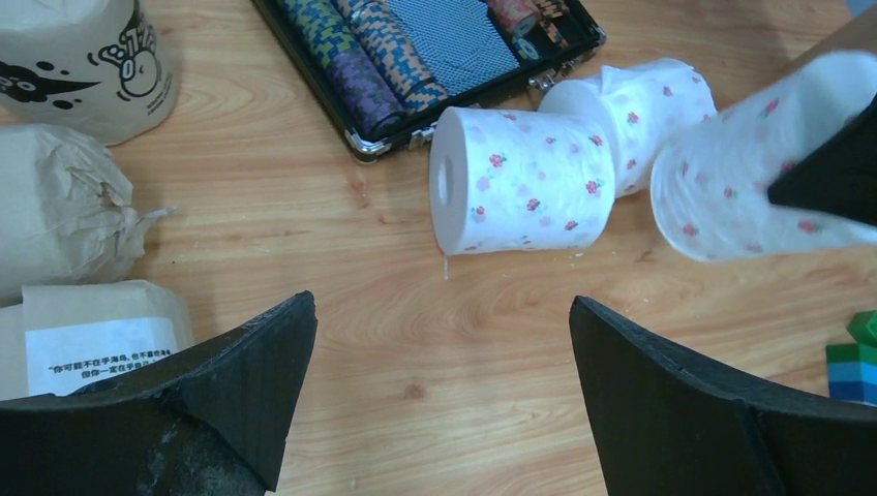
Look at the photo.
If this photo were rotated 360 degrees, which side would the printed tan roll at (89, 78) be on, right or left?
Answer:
left
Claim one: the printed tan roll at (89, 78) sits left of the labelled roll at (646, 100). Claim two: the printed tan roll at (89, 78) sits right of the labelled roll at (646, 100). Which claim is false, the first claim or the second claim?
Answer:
the second claim
